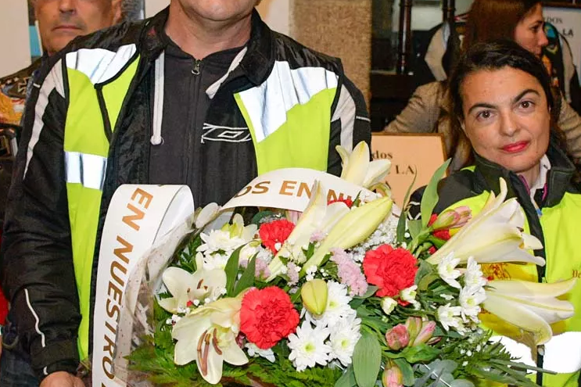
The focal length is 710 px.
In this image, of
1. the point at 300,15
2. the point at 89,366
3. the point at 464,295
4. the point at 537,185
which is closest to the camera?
the point at 464,295

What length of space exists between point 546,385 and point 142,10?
2042 millimetres

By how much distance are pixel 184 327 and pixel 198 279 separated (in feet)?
0.25

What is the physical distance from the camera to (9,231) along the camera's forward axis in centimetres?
146

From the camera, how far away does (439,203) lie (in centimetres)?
169

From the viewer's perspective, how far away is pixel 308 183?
106 centimetres

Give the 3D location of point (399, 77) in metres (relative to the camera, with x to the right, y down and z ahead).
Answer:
(0.49, -0.52, 3.18)

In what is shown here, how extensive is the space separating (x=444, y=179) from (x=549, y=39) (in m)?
1.46

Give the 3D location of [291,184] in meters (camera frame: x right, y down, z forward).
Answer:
(0.00, -0.01, 1.06)

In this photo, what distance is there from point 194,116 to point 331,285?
652 millimetres

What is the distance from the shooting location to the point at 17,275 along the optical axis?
56.5 inches

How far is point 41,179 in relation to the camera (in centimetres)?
146

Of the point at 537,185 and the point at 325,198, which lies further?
the point at 537,185

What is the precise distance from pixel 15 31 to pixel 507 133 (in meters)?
2.04

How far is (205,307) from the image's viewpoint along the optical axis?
35.0 inches

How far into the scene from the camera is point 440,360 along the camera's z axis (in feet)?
3.08

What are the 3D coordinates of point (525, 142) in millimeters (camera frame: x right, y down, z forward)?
(552, -120, 1656)

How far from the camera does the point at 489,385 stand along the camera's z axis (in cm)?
97

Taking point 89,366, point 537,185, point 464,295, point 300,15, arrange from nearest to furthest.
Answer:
point 464,295 → point 89,366 → point 537,185 → point 300,15

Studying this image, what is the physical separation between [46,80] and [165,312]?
2.36ft

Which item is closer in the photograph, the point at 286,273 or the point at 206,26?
the point at 286,273

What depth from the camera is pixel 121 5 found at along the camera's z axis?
2.78 meters

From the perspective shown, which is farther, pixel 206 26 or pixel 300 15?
pixel 300 15
